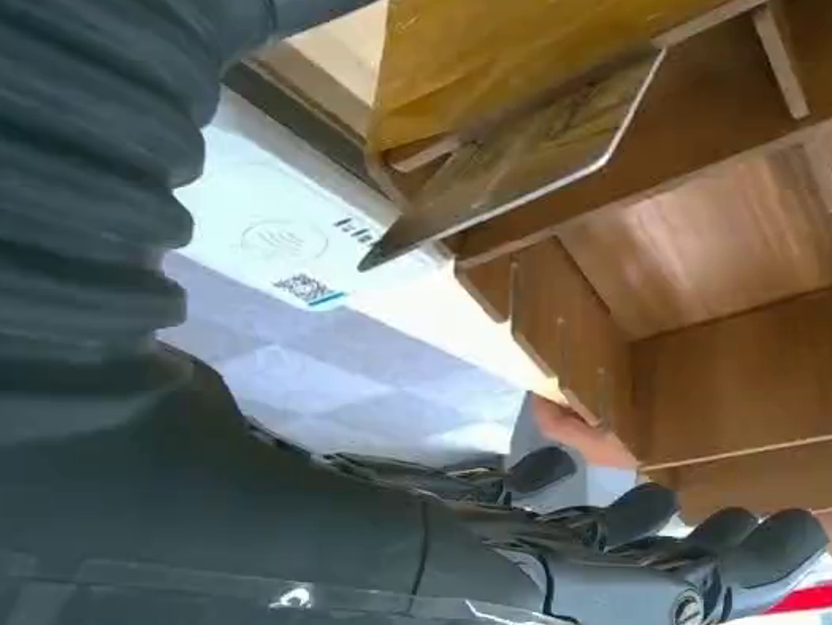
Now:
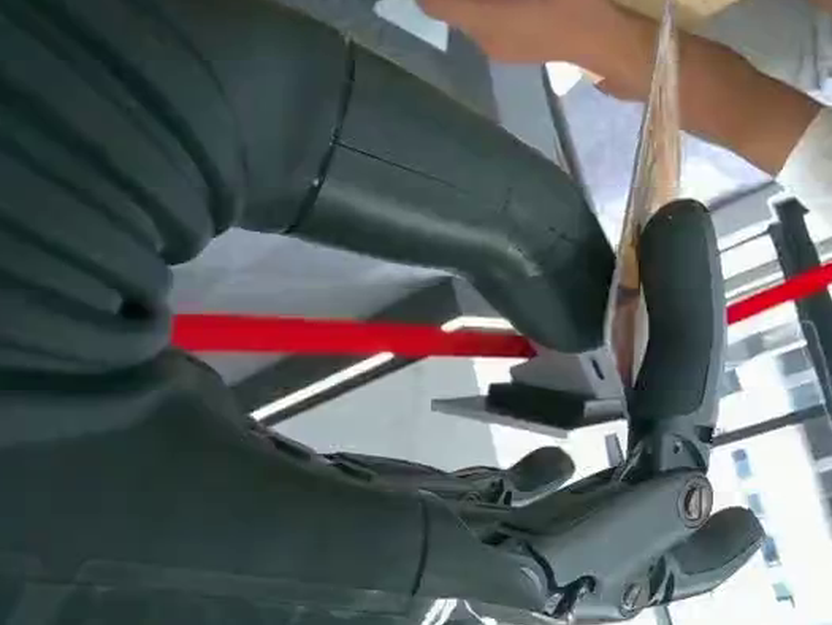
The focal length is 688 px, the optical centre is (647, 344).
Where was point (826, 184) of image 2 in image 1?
out of view
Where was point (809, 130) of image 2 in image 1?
out of view
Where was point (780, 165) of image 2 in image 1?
out of view
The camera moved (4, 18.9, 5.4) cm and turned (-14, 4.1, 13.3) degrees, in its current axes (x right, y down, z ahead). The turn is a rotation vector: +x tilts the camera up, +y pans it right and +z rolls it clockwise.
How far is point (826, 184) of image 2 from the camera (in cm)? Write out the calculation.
Match in image 1: out of view, so can't triangulate
Depth ≈ 75.0 cm
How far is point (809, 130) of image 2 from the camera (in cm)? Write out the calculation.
Match in image 1: out of view, so can't triangulate
Depth ≈ 73.3 cm
